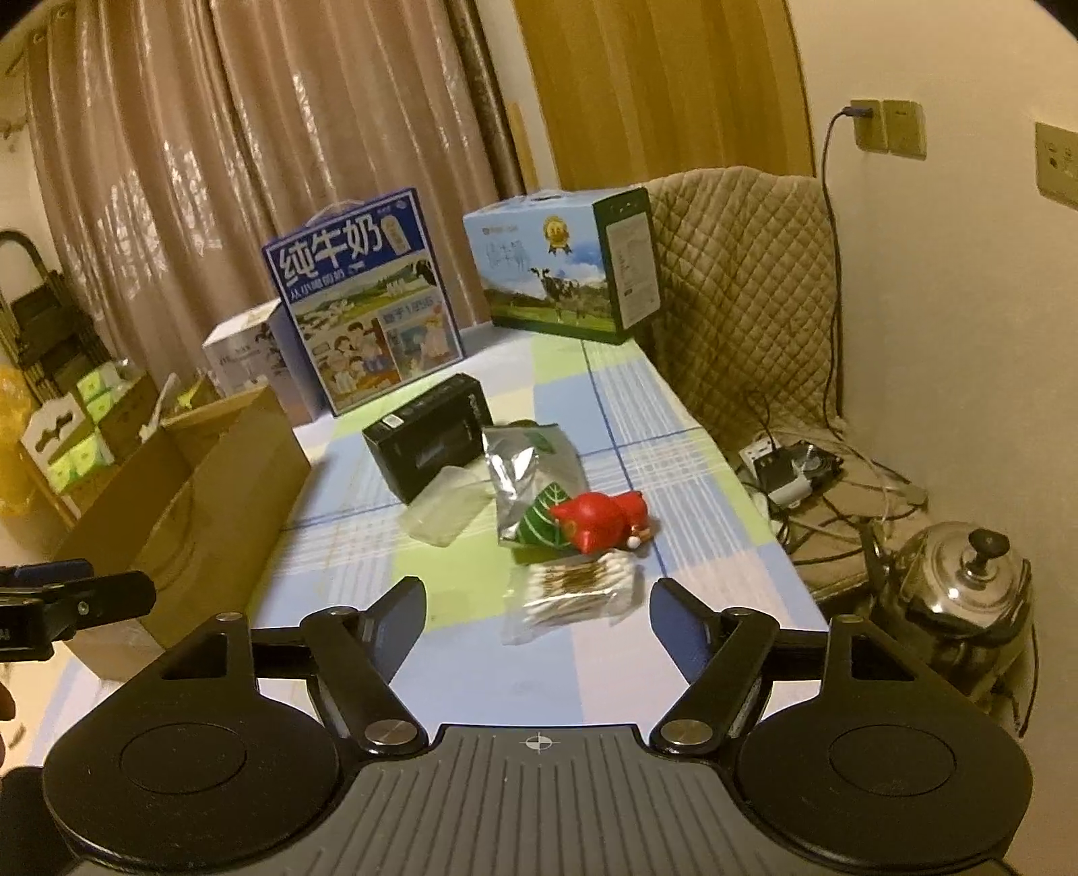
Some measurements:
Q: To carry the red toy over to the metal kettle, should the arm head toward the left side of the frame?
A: No.
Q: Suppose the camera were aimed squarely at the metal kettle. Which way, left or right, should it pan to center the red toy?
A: Left.
